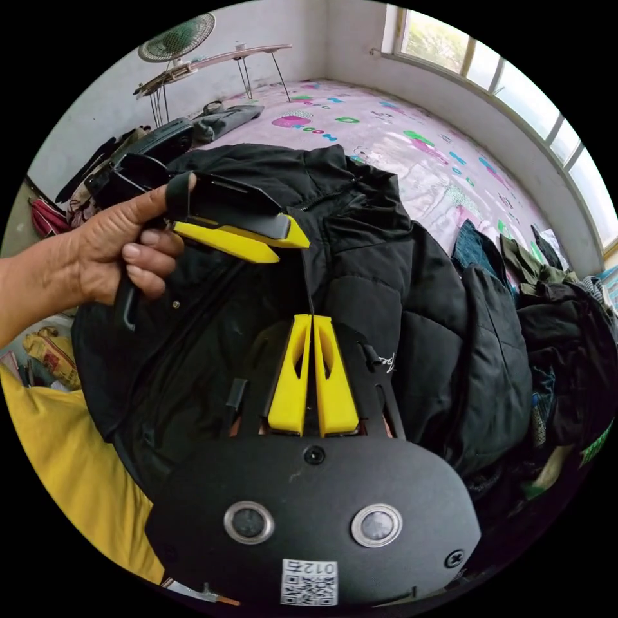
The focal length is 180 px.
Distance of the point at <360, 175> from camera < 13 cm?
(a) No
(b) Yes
a
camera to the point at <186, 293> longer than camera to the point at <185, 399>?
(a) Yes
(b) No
a
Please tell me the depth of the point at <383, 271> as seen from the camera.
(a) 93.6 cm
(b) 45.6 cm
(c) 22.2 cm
c
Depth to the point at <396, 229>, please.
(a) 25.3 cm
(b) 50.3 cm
a
